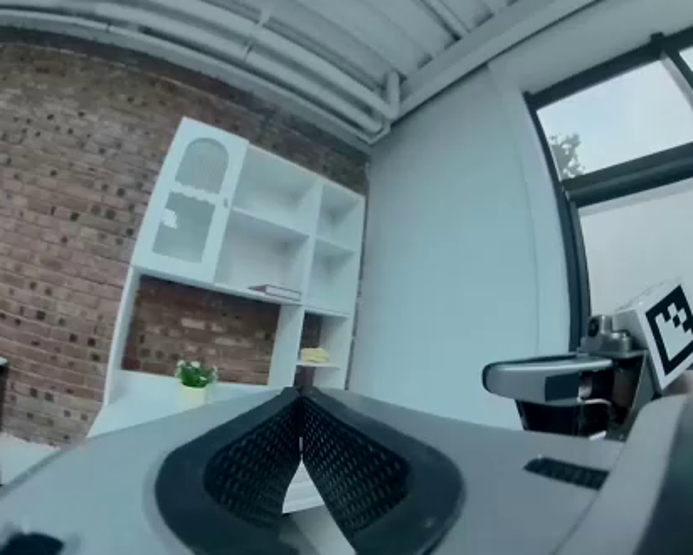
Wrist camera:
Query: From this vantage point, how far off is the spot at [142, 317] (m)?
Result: 0.89
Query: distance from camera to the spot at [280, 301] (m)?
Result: 1.06
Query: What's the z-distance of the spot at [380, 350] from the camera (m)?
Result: 1.51
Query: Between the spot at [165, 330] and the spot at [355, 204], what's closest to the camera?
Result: spot at [165, 330]
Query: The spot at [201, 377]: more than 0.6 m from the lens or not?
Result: yes
